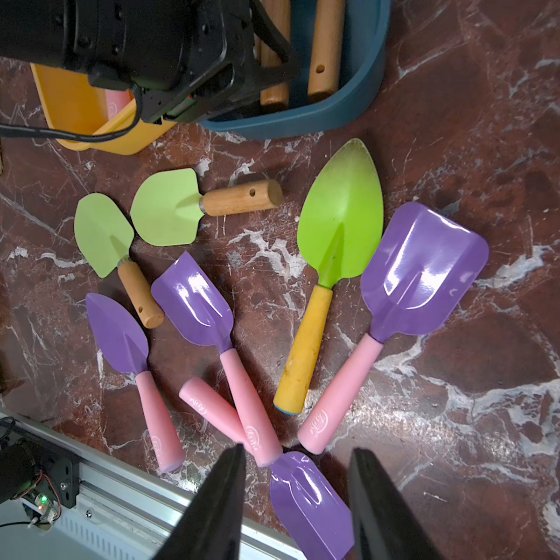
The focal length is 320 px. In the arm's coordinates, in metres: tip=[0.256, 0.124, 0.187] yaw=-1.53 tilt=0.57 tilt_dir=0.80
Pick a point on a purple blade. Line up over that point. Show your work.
Purple blade: at (428, 261)
Spot straight below the gripper: (384, 337)
Gap right in the image ≈ 0.030 m
Gap up in the image ≈ 0.057 m
Image right, in the arm's axes = (cos(yaw), sin(yaw)) = (cos(-1.53), sin(-1.53)) = (0.041, -0.999)
Image up, in the arm's axes = (-sin(yaw), cos(yaw)) = (0.999, 0.041)
Move = gap right × image right + gap up × image up = 0.030 × (0.041, -0.999) + 0.057 × (0.999, 0.041) = (0.058, -0.028) m
Target = tip + move = (0.256, 0.124) + (0.058, -0.028) = (0.314, 0.096) m
Distance to move = √(0.058² + (-0.028)²) = 0.064 m
Lined up already (within 0.02 m)? 0.064 ≥ 0.02, so no
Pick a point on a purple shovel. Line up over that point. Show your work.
Purple shovel: at (117, 331)
Spot straight below the gripper: (384, 337)
Gap right in the image ≈ -0.308 m
Gap up in the image ≈ -0.023 m
Image right, in the arm's axes = (cos(yaw), sin(yaw)) = (cos(-1.53), sin(-1.53)) = (0.041, -0.999)
Image up, in the arm's axes = (-sin(yaw), cos(yaw)) = (0.999, 0.041)
Move = gap right × image right + gap up × image up = -0.308 × (0.041, -0.999) + (-0.023) × (0.999, 0.041) = (-0.036, 0.307) m
Target = tip + move = (0.256, 0.124) + (-0.036, 0.307) = (0.220, 0.431) m
Distance to move = √((-0.036)² + 0.307²) = 0.309 m
Lined up already (within 0.02 m)? 0.309 ≥ 0.02, so no
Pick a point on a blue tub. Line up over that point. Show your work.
Blue tub: at (366, 24)
Spot straight below the gripper: (384, 337)
Gap right in the image ≈ -0.020 m
Gap up in the image ≈ 0.231 m
Image right, in the arm's axes = (cos(yaw), sin(yaw)) = (cos(-1.53), sin(-1.53)) = (0.041, -0.999)
Image up, in the arm's axes = (-sin(yaw), cos(yaw)) = (0.999, 0.041)
Move = gap right × image right + gap up × image up = -0.020 × (0.041, -0.999) + 0.231 × (0.999, 0.041) = (0.230, 0.029) m
Target = tip + move = (0.256, 0.124) + (0.230, 0.029) = (0.486, 0.153) m
Distance to move = √(0.230² + 0.029²) = 0.232 m
Lined up already (within 0.02 m)? 0.232 ≥ 0.02, so no
